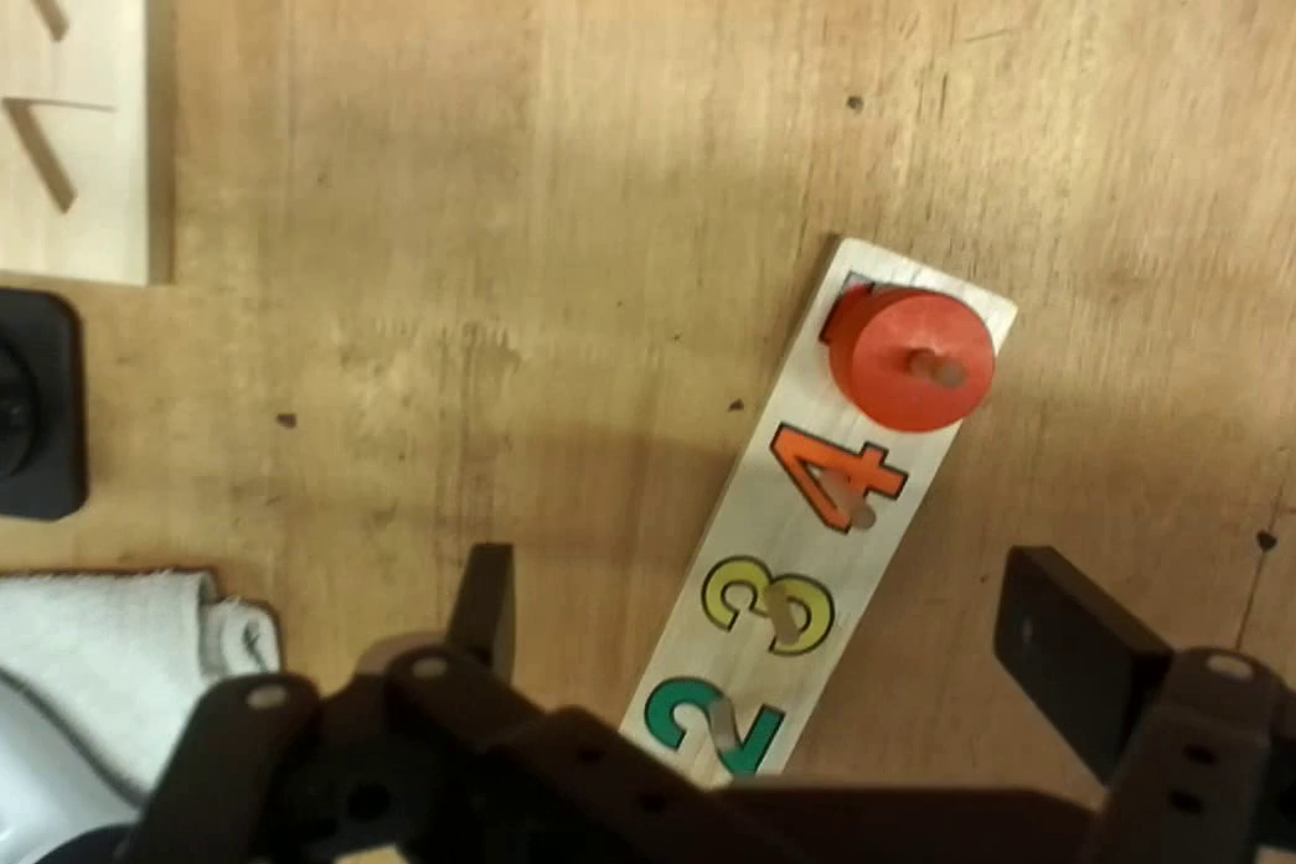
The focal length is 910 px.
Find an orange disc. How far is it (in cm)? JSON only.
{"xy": [902, 332], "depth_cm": 23.1}
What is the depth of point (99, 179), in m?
0.265
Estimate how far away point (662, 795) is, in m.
0.086
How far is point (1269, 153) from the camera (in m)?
0.249
